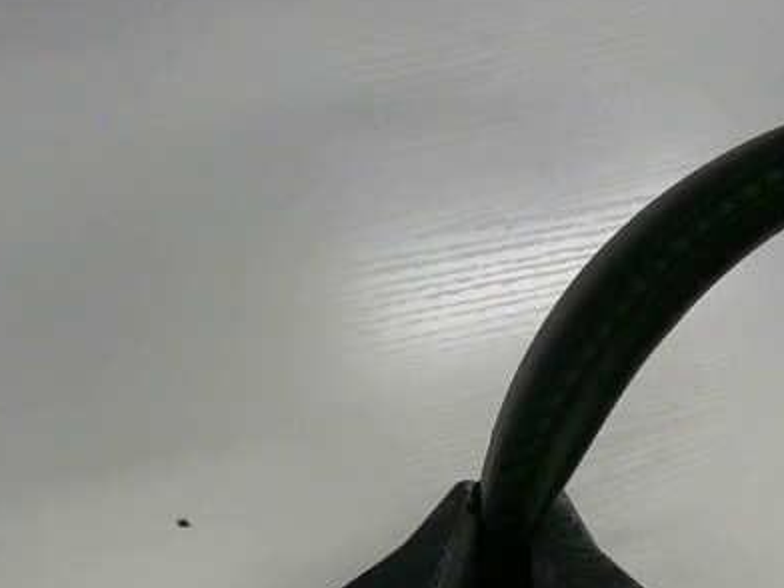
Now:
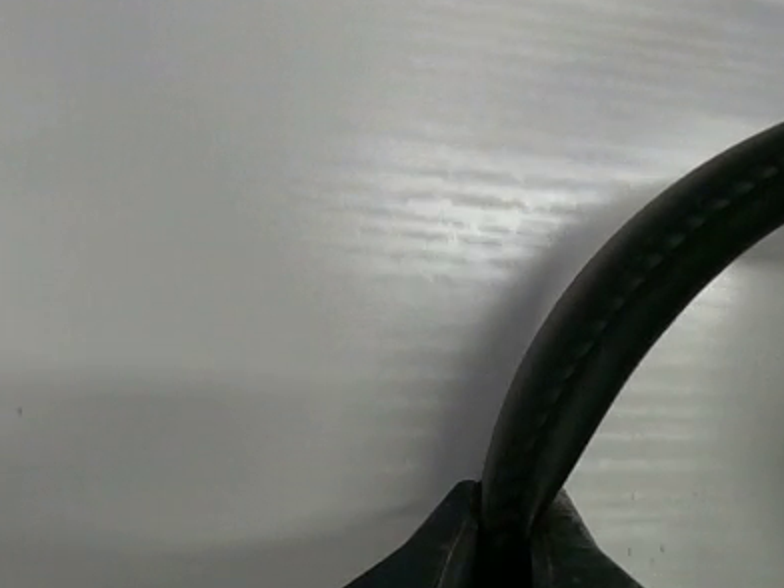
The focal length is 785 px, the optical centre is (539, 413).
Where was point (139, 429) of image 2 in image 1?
[264, 228]
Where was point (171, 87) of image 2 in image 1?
[235, 96]
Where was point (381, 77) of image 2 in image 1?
[313, 66]
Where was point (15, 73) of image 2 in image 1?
[179, 108]
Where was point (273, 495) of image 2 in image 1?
[325, 241]
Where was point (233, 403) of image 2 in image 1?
[297, 208]
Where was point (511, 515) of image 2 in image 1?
on the gripper
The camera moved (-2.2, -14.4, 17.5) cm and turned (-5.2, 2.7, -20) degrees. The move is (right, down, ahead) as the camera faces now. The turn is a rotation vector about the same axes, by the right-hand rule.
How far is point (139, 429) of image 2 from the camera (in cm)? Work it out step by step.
Match in image 1: (264, 228)
Lens distortion: small
With the camera's turn undone = (264, 228) rotated by (5.2, -2.7, 20) degrees = (310, 54)
Disparity in y = 54 − 429 = -375 px
Pixels from centre = 54 − 413 = -359 px
Depth = (focal length × move down − pixels from centre × move ahead) / disparity = (785 × (-14.4) − (-359) × 17.5) / (-375) = (-11304 − (-6282.5)) / (-375) = -5021.5 / (-375) = 13.4 cm
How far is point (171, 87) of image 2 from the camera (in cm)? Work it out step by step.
Match in image 1: (235, 96)
Lens distortion: small
With the camera's turn undone = (235, 96) rotated by (5.2, -2.7, 20) degrees = (326, -94)
Disparity in y = -94 − 87 = -181 px
Pixels from centre = -94 − 413 = -507 px
Depth = (focal length × move down − pixels from centre × move ahead) / disparity = (785 × (-14.4) − (-507) × 17.5) / (-181) = (-11304 − (-8872.5)) / (-181) = -2431.5 / (-181) = 13.4 cm
